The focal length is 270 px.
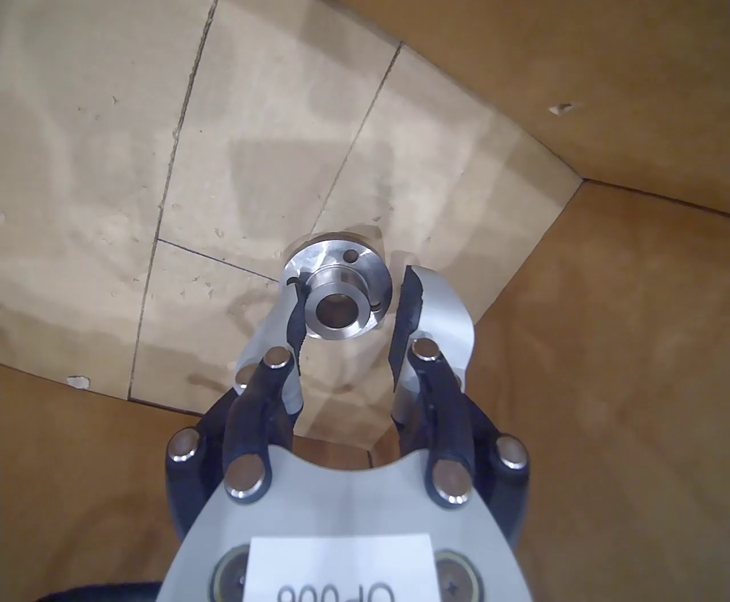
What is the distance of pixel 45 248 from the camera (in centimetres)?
11.4

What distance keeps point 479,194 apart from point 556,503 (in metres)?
0.140

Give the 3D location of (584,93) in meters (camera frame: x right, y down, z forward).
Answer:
(0.065, -0.056, 0.068)

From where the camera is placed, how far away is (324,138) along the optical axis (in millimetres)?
107

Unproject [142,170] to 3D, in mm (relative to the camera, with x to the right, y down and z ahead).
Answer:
(-83, -49, 105)

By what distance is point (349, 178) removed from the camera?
11.5cm

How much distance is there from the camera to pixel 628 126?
0.070 m

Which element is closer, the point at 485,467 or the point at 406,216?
the point at 485,467

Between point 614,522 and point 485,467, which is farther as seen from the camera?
point 614,522

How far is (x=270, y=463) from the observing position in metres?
0.060

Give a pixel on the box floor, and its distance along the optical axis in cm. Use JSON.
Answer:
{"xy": [171, 171], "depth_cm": 10.7}

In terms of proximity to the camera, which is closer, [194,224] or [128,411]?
[194,224]

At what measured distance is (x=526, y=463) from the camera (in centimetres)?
6.3

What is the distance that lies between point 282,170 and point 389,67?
56 millimetres

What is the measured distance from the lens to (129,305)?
0.133 m

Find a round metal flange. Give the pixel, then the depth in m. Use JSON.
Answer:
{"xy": [336, 268], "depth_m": 0.128}

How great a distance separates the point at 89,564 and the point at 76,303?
0.391 ft

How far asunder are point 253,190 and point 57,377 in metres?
0.160

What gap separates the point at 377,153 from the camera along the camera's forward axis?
0.112 meters
